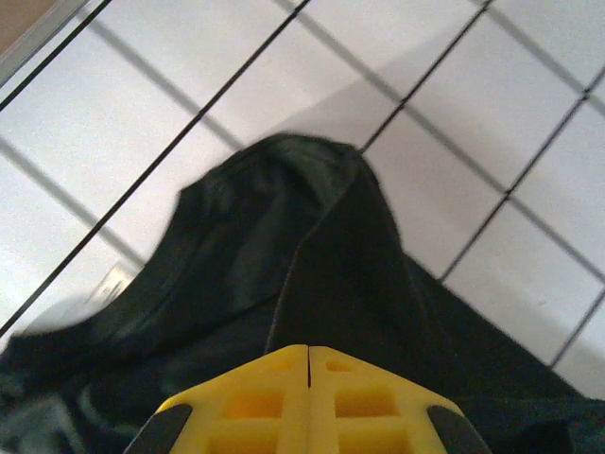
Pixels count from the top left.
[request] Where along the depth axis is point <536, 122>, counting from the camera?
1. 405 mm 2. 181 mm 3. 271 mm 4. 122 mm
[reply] 3
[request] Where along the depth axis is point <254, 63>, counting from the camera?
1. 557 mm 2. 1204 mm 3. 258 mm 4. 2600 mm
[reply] 3
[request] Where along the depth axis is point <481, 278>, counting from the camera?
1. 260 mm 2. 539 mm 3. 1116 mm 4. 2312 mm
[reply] 1
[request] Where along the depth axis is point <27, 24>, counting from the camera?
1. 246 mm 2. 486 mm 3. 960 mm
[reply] 1
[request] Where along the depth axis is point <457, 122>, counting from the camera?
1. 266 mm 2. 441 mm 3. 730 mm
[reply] 1
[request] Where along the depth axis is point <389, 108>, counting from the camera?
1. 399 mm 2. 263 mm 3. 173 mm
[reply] 2
